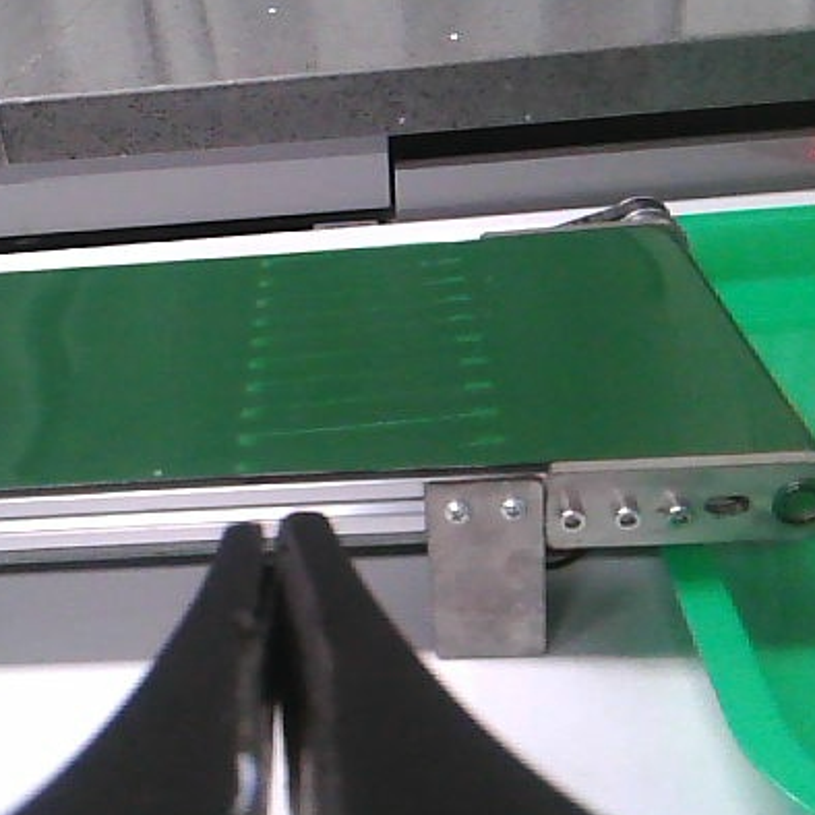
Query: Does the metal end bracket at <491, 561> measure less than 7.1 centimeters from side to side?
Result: Yes.
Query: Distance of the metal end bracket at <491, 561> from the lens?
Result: Approximately 30.2 centimeters.
